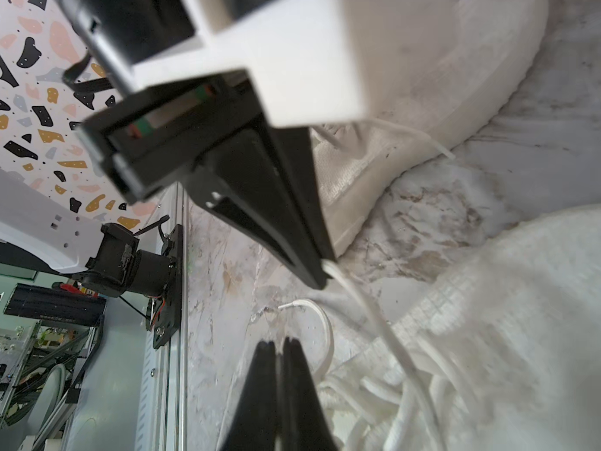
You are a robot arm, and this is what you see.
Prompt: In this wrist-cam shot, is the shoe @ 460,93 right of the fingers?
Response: yes

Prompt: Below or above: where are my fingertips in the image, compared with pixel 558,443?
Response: above

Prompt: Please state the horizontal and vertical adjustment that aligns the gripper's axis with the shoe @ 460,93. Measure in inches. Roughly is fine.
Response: right by 4 in / up by 2 in

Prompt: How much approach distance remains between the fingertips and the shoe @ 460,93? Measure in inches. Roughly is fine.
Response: 5 in

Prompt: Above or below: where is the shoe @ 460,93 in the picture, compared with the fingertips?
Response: above

